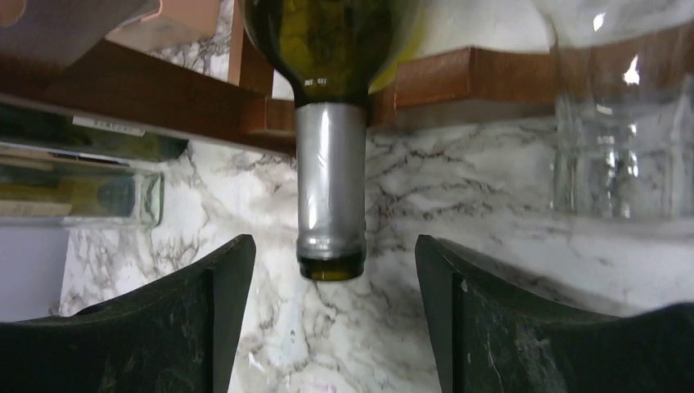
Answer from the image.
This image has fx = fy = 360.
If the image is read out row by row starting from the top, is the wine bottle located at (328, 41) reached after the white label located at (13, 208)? no
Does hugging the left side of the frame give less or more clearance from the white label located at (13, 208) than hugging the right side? less
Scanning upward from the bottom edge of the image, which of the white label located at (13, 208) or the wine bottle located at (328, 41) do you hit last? the wine bottle
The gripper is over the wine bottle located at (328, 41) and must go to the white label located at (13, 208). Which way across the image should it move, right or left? left
